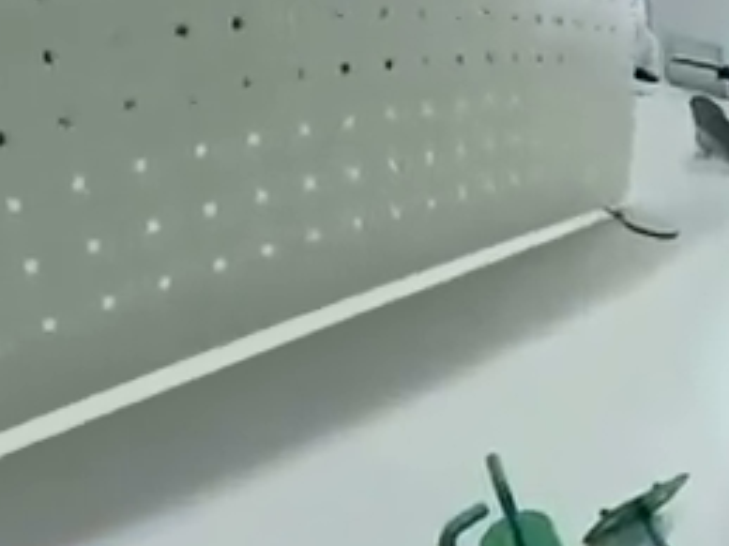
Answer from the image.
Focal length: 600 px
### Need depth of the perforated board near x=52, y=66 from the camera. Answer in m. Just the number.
0.185

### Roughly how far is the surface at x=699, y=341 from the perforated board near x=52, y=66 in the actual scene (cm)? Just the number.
32.8

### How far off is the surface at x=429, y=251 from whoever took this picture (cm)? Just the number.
33.9

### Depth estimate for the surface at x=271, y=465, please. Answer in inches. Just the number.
8.2

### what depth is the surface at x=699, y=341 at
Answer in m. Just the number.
0.290

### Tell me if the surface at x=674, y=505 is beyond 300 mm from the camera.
no

